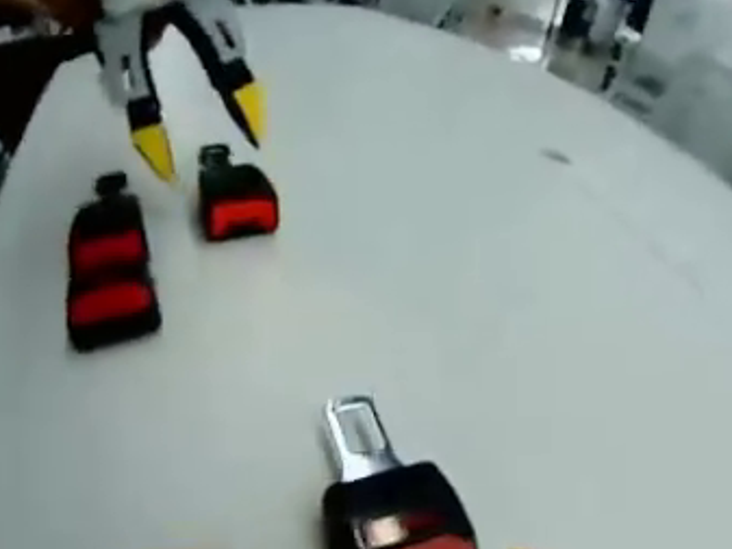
Q1. If I'm looking through this camera, how far away is point column 368, row 309, in cm?
A1. 26.1 centimetres.

Q2. Camera-wise, point column 591, row 248 or point column 261, row 519, which is closer?
A2. Point column 261, row 519.

Q3. Looking at this photo, is point column 596, row 513 farther from the camera than point column 676, row 402?
A3. No.

Q4. Checking: how far is point column 487, row 500 from my camera right now, in cm?
A4. 17.6 centimetres.

Q5. How far is it from point column 591, row 248 over to point column 261, row 519, in cm?
A5. 34.0 centimetres.

Q6. how far between point column 676, row 402 and point column 596, row 513
Report lengths in cm.
A6. 11.6 centimetres.

